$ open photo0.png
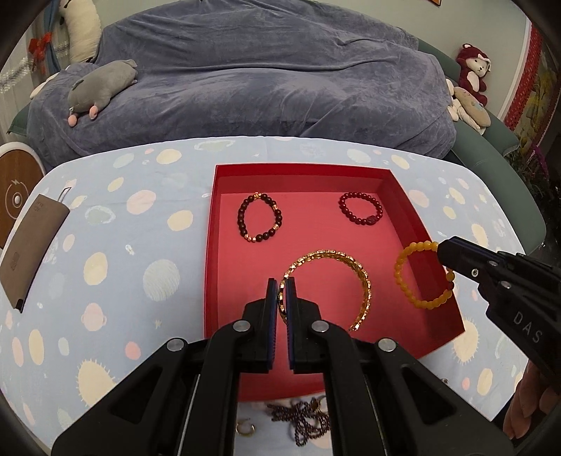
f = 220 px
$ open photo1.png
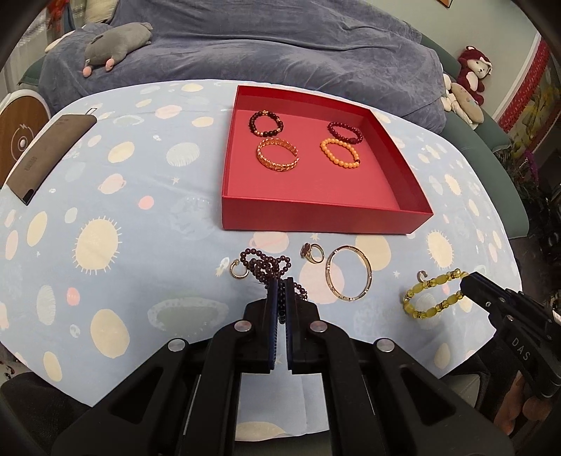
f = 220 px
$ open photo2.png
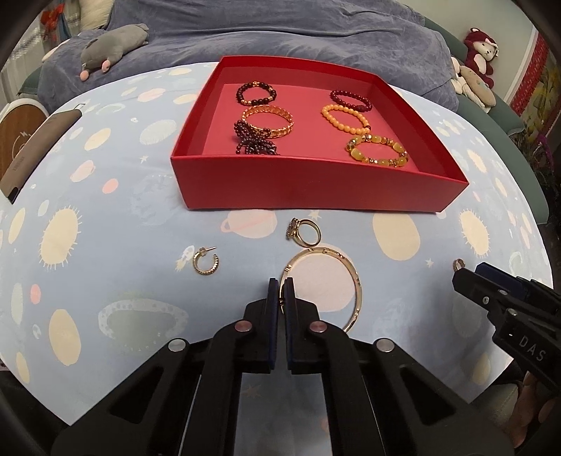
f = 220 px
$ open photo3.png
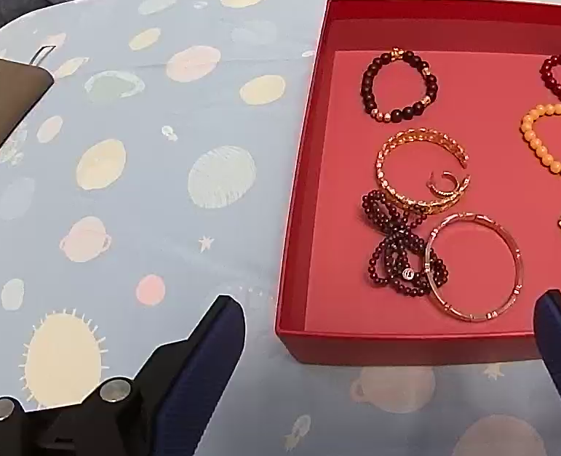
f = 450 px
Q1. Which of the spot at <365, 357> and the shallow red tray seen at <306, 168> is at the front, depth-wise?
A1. spot at <365, 357>

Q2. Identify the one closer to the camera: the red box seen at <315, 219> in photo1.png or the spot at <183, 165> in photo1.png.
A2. red box seen at <315, 219> in photo1.png

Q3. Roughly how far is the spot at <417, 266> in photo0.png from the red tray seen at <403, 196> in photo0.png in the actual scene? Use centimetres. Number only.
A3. 9.3

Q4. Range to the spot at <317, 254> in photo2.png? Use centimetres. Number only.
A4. 14.5

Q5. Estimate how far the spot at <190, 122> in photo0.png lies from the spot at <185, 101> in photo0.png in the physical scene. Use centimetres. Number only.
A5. 8.8

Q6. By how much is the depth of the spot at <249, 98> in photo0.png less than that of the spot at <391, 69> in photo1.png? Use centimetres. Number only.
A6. 19.7

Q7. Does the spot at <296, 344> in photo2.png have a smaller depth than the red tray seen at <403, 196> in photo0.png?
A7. Yep.

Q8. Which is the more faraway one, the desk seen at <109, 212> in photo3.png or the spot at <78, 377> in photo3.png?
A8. desk seen at <109, 212> in photo3.png

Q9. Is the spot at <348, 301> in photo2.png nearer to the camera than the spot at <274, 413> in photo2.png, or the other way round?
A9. spot at <274, 413> in photo2.png

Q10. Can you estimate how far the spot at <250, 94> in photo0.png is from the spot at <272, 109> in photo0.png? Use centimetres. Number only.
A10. 10.1

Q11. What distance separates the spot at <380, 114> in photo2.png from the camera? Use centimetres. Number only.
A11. 27.1

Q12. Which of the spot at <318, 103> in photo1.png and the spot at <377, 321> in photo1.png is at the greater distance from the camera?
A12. spot at <318, 103> in photo1.png

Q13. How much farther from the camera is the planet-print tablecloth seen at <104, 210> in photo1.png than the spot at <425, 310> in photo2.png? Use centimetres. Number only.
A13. 5.6

